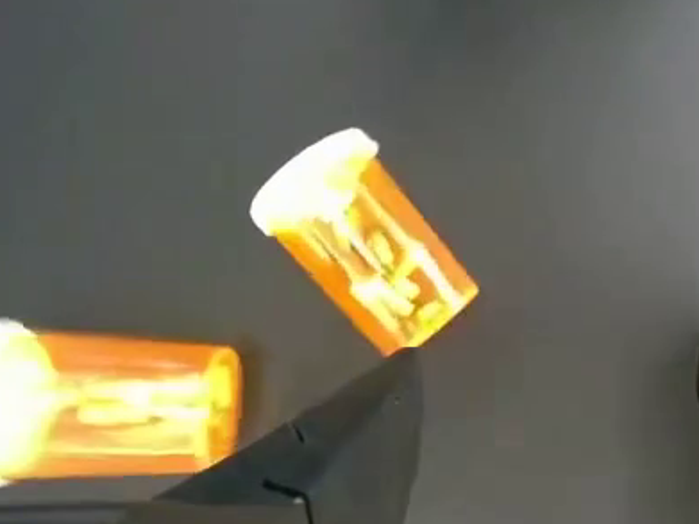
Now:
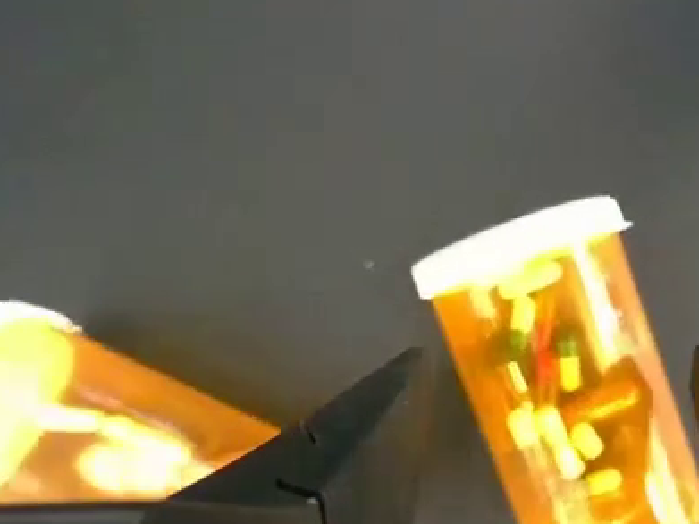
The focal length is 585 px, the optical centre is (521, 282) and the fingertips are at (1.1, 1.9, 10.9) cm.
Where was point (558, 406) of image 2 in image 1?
[382, 275]
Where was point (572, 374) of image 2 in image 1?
[386, 253]
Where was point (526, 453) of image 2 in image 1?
[372, 310]
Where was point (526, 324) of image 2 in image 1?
[346, 233]
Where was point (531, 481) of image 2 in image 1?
[382, 326]
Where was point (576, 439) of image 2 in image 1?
[400, 289]
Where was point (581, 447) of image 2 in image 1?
[405, 293]
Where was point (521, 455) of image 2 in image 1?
[369, 312]
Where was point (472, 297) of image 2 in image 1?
[302, 227]
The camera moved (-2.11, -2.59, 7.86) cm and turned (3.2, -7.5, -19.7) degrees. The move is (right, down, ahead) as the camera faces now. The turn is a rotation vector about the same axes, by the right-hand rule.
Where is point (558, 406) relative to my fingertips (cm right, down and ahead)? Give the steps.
Match in image 1: (382, 275)
Lens distortion: small
With the camera's turn undone = (382, 275) rotated by (-3.2, 7.5, 19.7) degrees = (464, 274)
Shift in y = 274 − 406 = -132 px
Pixels from centre = 274 − 282 = -8 px
Depth = (focal length × move down − pixels from centre × move ahead) / shift = (585 × (-2.59) − (-8) × 7.86) / (-132) = (-1515.15 − (-62.88)) / (-132) = -1452.27 / (-132) = 11.0 cm
Right of the camera = (x − centre x) × depth / focal length = (558 − 521) × 11.0 / 585 = 0.7 cm
Down from the camera = (y − centre y) × depth / focal length = (406 − 282) × 11.0 / 585 = 2.3 cm
Offset = (right, down, depth) − fingertips = (0.7, 2.3, 11.0) − (1.1, 1.9, 10.9) = (-0.4, 0.4, 0.1) cm
Would closing now pinch that exact spot? yes
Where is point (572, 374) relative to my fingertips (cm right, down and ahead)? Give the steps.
Match in image 1: (386, 253)
Lens distortion: small
With the camera's turn undone = (386, 253) rotated by (-3.2, 7.5, 19.7) degrees = (475, 255)
Shift in y = 255 − 374 = -119 px
Pixels from centre = 255 − 282 = -27 px
Depth = (focal length × move down − pixels from centre × move ahead) / shift = (585 × (-2.59) − (-27) × 7.86) / (-119) = (-1515.15 − (-212.22)) / (-119) = -1302.93 / (-119) = 10.9 cm
Right of the camera = (x − centre x) × depth / focal length = (572 − 521) × 10.9 / 585 = 1.0 cm
Down from the camera = (y − centre y) × depth / focal length = (374 − 282) × 10.9 / 585 = 1.7 cm
Offset = (right, down, depth) − fingertips = (1.0, 1.7, 10.9) − (1.1, 1.9, 10.9) = (-0.1, -0.2, 0.0) cm
Would closing now pinch that exact spot? yes
